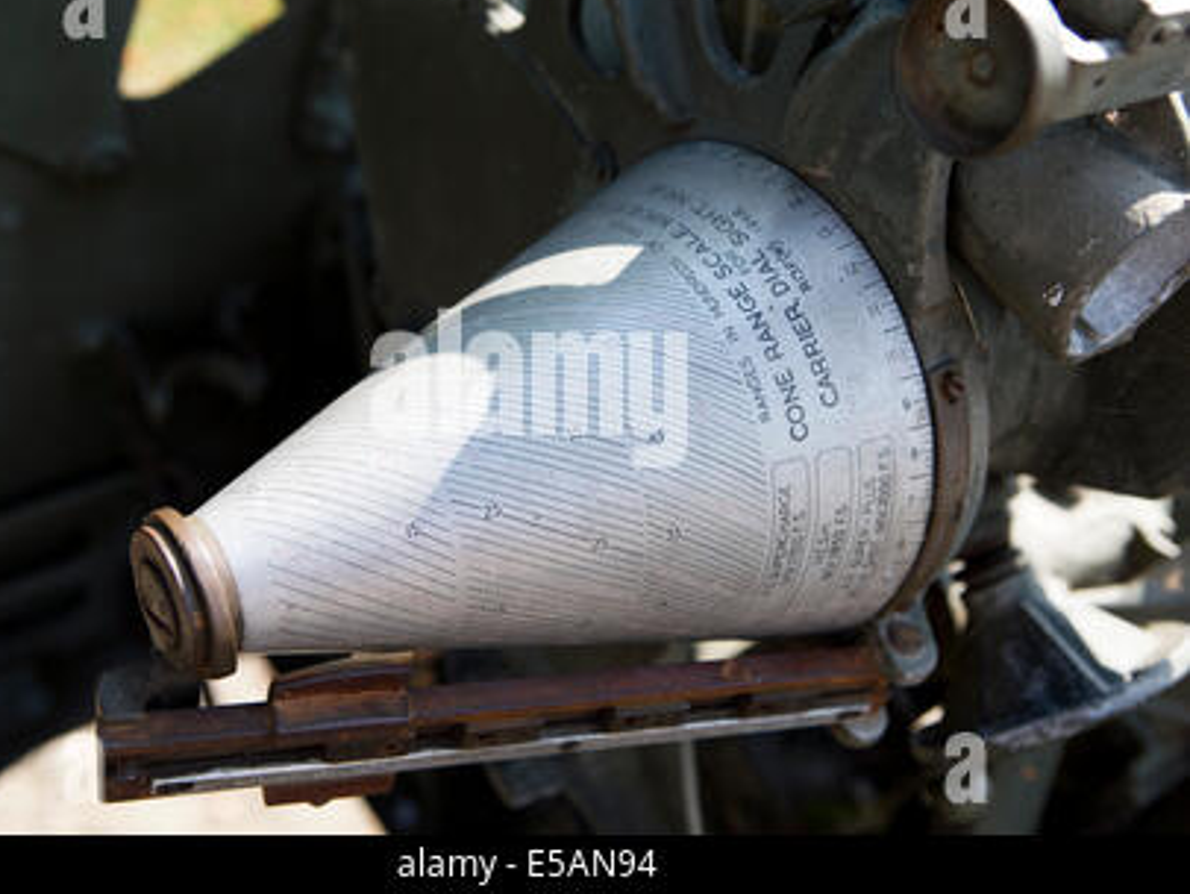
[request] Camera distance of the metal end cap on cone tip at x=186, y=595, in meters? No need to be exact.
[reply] That's 0.57 meters.
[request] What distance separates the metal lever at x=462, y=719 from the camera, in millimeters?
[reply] 624 millimeters or so.
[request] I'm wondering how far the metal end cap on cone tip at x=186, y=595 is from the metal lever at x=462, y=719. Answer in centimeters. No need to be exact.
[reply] Best guess: 10 centimeters.
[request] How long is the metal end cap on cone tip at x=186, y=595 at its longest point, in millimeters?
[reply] close to 45 millimeters
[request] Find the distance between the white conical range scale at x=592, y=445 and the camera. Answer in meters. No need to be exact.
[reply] Estimated at 0.60 meters.
